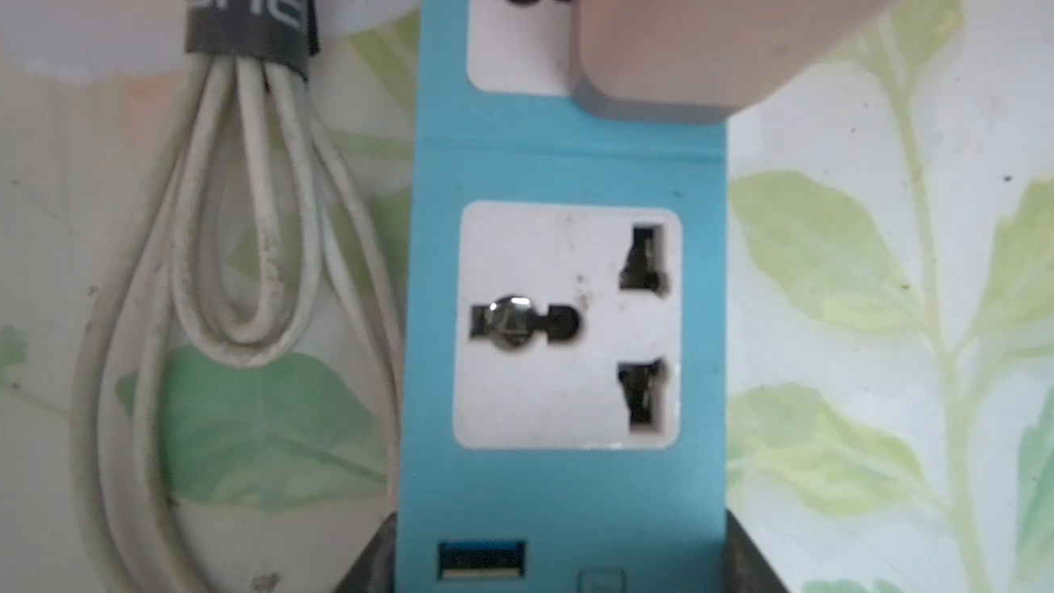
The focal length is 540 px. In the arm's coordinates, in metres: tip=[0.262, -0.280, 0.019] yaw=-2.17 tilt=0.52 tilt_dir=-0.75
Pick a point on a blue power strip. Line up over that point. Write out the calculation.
Blue power strip: pixel (560, 550)
Where the gripper would land: (563, 545)
Error right in the picture: about -0.002 m
Error up in the picture: about 0.008 m
Picture right, in the arm's axes = (cos(yaw), sin(yaw)) = (cos(-2.17), sin(-2.17)) = (-0.564, -0.826)
Picture up, in the arm's axes = (-sin(yaw), cos(yaw)) = (0.826, -0.564)
Move = error right * picture right + error up * picture up = -0.002 * (-0.564, -0.826) + 0.008 * (0.826, -0.564) = (0.008, -0.003) m
Target = tip + move = (0.262, -0.280) + (0.008, -0.003) = (0.270, -0.283) m
Distance to move = sqrt(0.008^2 + (-0.003)^2) = 0.009 m
Lined up to begin with (within 0.02 m)? 0.009 < 0.02, so yes
